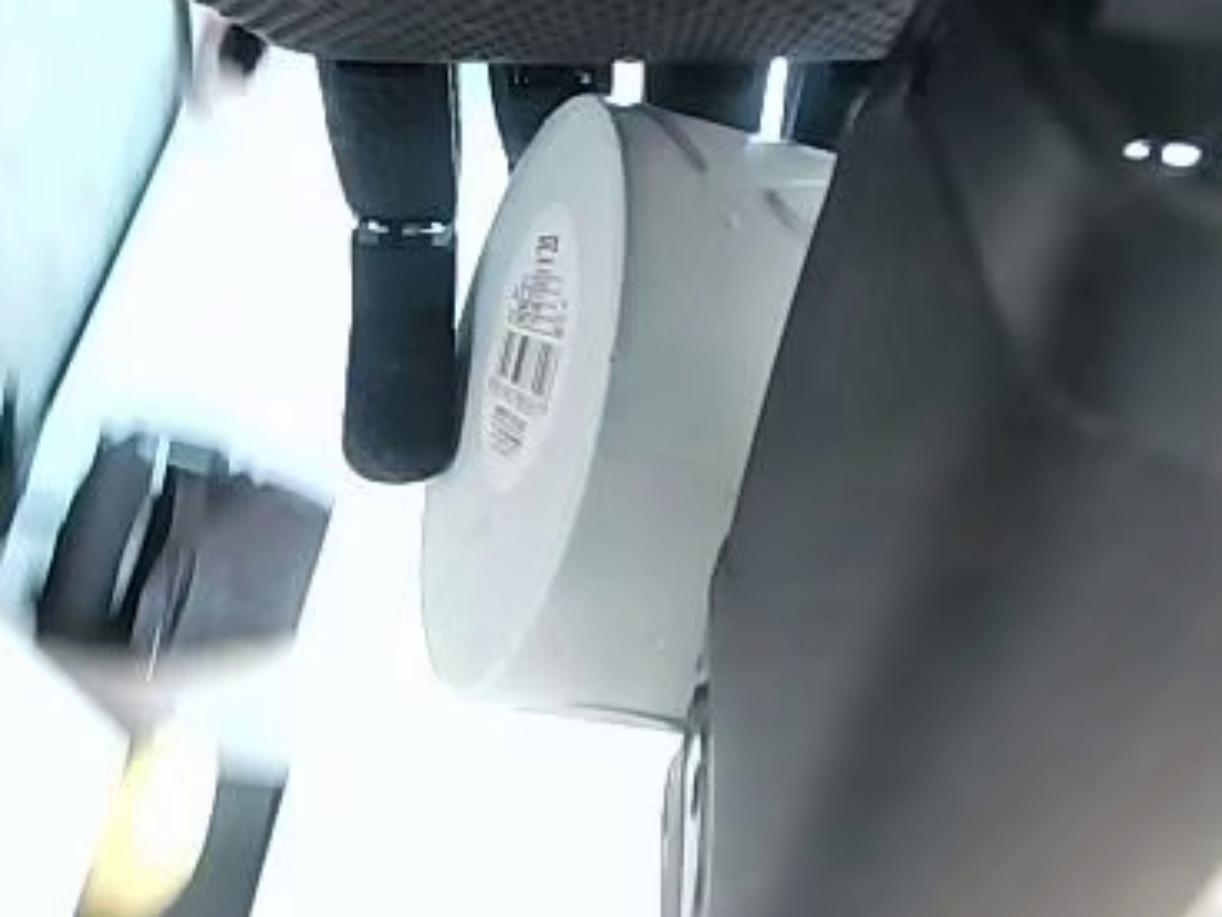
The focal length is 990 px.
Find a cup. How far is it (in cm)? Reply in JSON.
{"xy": [609, 420], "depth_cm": 9.1}
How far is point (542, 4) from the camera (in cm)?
7.0
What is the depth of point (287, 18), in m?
0.08
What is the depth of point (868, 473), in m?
0.06
